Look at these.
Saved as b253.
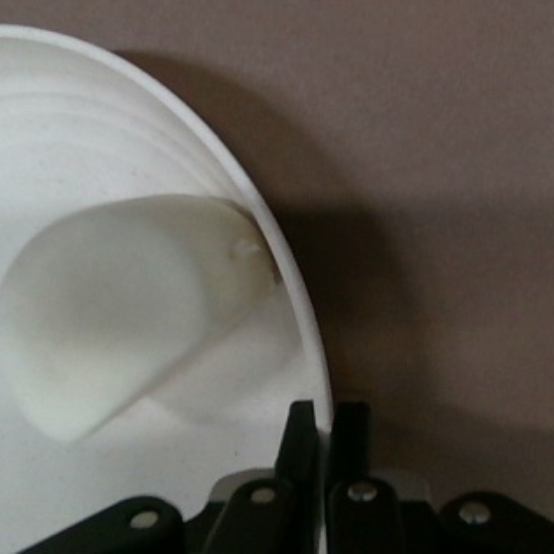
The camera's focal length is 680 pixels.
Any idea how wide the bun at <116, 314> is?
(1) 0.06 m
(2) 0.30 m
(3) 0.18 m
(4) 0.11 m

1

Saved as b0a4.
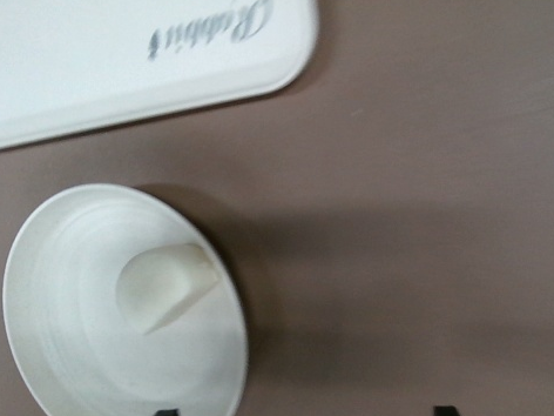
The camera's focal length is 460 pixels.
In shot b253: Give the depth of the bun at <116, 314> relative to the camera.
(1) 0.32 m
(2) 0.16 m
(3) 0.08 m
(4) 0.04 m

2

